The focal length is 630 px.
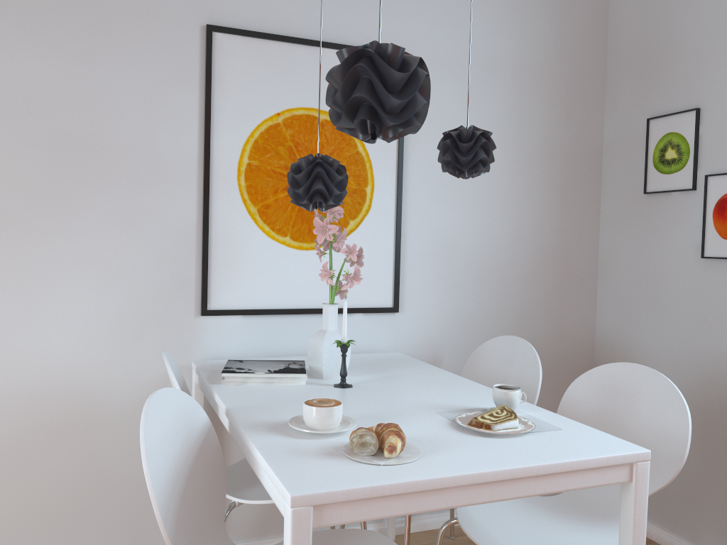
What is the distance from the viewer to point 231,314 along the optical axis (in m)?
2.34

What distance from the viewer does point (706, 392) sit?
7.99ft

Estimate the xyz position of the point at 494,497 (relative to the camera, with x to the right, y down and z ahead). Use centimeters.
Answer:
(30, 47, 126)

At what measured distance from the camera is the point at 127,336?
222cm

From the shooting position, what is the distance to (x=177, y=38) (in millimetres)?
2239

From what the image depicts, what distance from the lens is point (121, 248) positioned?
2203mm

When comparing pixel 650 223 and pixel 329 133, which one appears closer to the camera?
pixel 329 133

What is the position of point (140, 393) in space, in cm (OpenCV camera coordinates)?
(-73, 46, 225)

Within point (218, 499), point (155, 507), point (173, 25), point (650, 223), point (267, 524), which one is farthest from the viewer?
point (650, 223)

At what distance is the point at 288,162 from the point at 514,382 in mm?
1188

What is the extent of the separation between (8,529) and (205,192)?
1.32 m

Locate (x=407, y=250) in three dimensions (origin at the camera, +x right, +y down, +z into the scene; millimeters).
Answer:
(259, -61, 2605)

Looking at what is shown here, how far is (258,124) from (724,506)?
226 cm

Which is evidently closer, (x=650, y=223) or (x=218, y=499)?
(x=218, y=499)

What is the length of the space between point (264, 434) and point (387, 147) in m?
1.45

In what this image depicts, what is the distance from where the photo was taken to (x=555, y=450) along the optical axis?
1.38m

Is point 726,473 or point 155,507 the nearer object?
point 155,507

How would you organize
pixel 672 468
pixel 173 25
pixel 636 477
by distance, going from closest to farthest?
1. pixel 636 477
2. pixel 672 468
3. pixel 173 25

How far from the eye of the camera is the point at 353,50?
173 cm

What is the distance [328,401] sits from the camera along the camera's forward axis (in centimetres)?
149

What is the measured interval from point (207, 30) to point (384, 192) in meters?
0.90

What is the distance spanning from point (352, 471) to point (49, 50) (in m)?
1.73

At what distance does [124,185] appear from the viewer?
2.20 m
